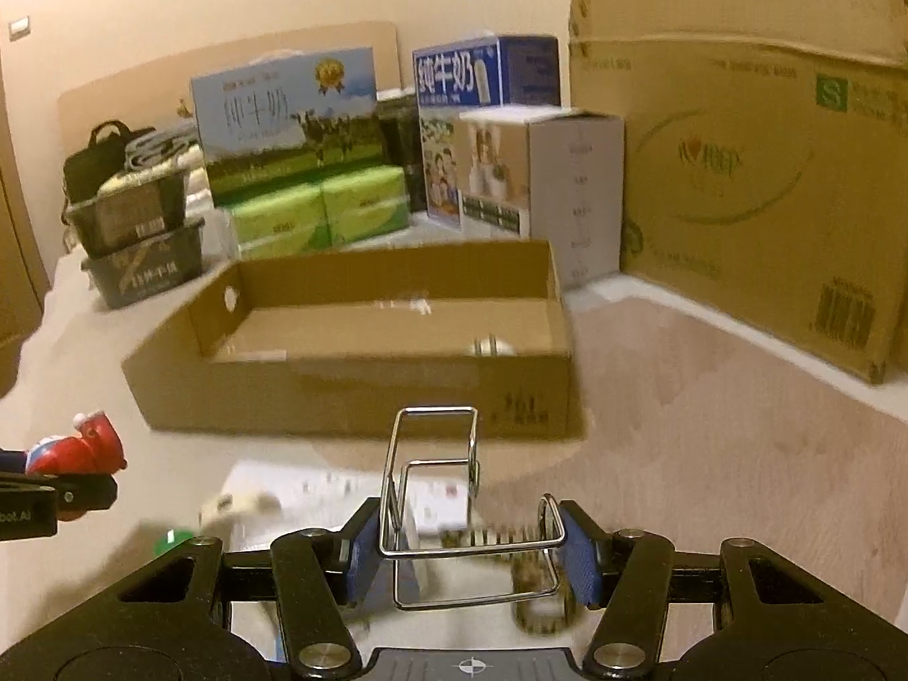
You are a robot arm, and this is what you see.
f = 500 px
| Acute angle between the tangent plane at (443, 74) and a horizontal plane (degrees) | 89 |
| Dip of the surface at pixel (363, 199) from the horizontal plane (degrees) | 86 |
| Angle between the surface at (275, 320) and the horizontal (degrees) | 3 |
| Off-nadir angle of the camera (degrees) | 61 |
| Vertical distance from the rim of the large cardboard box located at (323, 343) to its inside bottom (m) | 0.06 |
